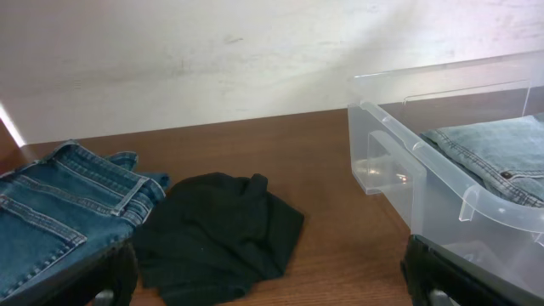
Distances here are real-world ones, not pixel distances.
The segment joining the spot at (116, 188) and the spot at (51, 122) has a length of 372 mm.
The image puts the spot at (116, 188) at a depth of 372 mm.
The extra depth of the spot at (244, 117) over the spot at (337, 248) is 322 mm.
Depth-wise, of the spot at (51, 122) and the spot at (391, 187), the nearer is the spot at (391, 187).
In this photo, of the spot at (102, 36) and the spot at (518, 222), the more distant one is the spot at (102, 36).
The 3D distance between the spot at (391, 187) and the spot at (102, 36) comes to 572 mm.
